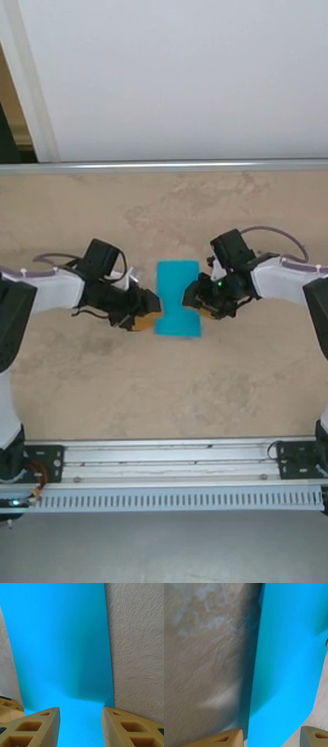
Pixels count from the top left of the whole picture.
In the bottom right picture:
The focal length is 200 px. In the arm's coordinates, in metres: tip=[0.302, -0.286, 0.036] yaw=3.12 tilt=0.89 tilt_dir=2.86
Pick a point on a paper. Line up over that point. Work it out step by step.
Paper: at (301, 617)
Where the gripper would land: (241, 713)
Offset right in the image ~ 0.045 m
Offset up in the image ~ 0.039 m
Image right, in the arm's axes = (cos(yaw), sin(yaw)) = (cos(3.12), sin(3.12)) = (-1.000, 0.022)
Image up, in the arm's axes = (-sin(yaw), cos(yaw)) = (-0.022, -1.000)
Move = offset right * image right + offset up * image up = 0.045 * (-1.000, 0.022) + 0.039 * (-0.022, -1.000) = (-0.046, -0.038) m
Goal = tip + move = (0.302, -0.286) + (-0.046, -0.038) = (0.256, -0.324) m
Distance to move = sqrt((-0.046)**2 + (-0.038)**2) = 0.060 m
Lined up to begin with (within 0.02 m)? 0.060 >= 0.02, so no
